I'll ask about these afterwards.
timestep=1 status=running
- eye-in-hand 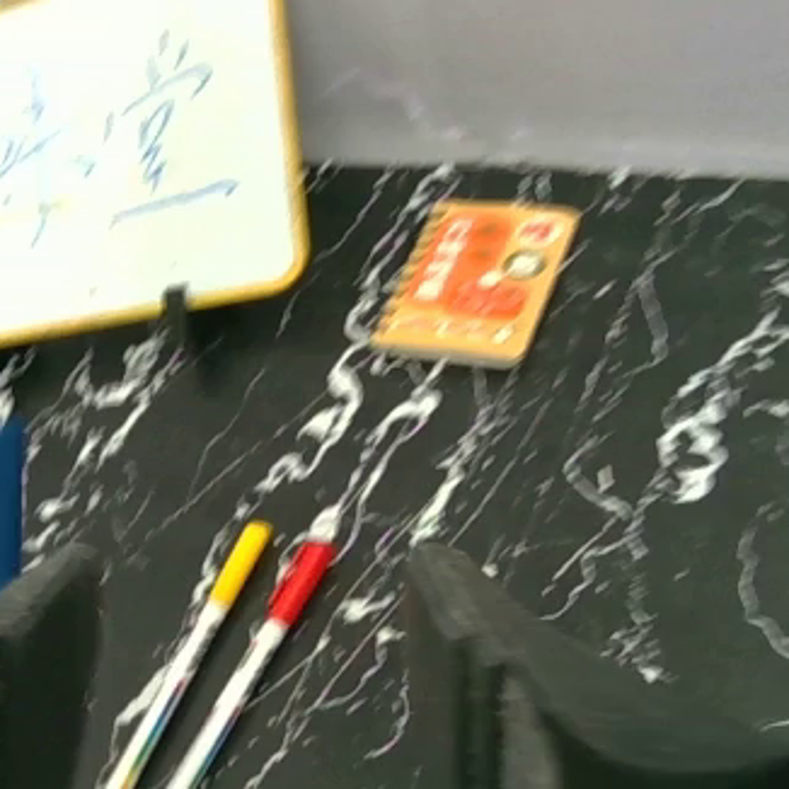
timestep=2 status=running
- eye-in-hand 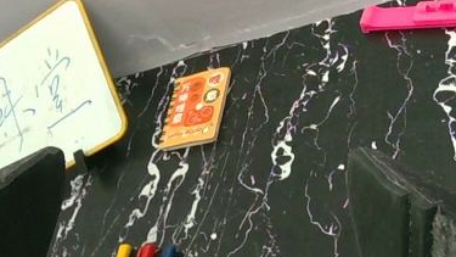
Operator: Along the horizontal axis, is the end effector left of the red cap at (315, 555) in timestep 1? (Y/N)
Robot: Y
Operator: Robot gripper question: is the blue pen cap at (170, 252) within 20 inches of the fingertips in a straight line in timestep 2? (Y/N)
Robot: Y
